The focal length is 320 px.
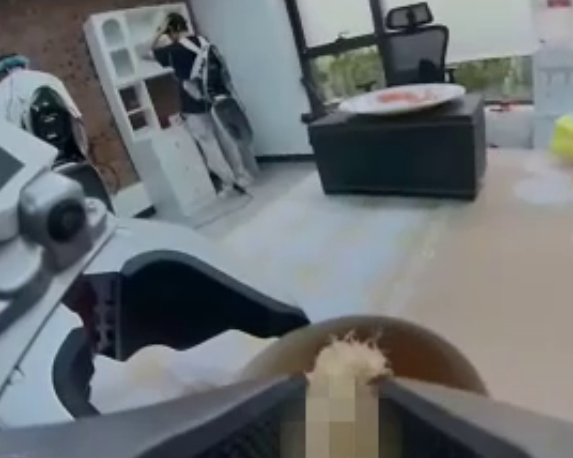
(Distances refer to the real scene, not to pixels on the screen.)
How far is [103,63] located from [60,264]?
3123 mm

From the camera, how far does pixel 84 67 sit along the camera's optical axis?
2549 mm

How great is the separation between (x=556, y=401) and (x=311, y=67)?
3355 mm

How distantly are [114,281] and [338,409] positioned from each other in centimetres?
11.1

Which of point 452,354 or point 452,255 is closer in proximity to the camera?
point 452,354

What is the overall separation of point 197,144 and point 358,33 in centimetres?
173.7

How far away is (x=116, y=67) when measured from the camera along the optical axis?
8.377 ft

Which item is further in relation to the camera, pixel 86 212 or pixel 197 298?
pixel 197 298

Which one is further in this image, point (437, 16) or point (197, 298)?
point (437, 16)

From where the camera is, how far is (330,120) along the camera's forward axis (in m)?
0.38

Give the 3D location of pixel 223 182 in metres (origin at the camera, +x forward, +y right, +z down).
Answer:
(3.030, -0.596, -0.426)

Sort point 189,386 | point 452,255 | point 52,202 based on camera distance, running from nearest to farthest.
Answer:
point 52,202
point 189,386
point 452,255

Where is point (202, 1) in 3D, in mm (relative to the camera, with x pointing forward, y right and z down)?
(3013, -976, -2388)

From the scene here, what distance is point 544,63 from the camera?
1.34m

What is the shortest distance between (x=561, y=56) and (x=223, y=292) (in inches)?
83.85

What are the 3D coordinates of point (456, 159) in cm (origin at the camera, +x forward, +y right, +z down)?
(29.4, 17.2, -7.1)

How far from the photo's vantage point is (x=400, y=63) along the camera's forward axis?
6.867 feet

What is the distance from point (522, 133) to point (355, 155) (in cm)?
196.9

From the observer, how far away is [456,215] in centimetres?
29.7

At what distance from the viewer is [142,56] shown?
267.3cm

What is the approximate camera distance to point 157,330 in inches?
7.35

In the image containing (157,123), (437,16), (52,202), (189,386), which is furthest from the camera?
(157,123)

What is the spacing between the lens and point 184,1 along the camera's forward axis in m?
3.06
